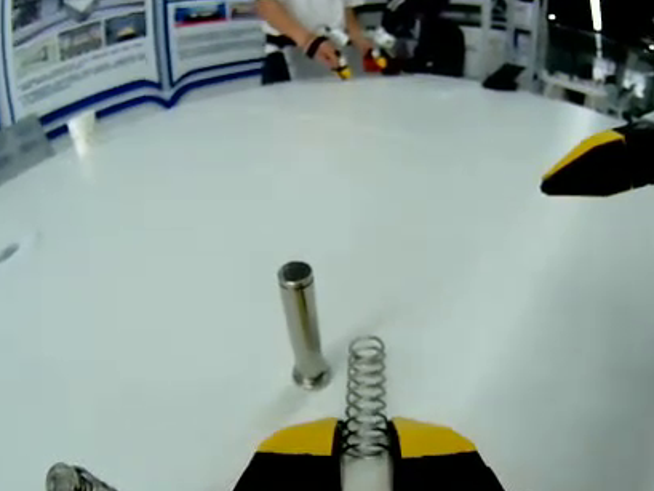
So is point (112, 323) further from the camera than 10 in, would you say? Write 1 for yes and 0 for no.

0

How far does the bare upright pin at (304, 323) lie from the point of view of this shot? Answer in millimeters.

116

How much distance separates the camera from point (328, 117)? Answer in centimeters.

56.6

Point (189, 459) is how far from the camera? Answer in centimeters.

10.6

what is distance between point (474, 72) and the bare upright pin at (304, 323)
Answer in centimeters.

234.2

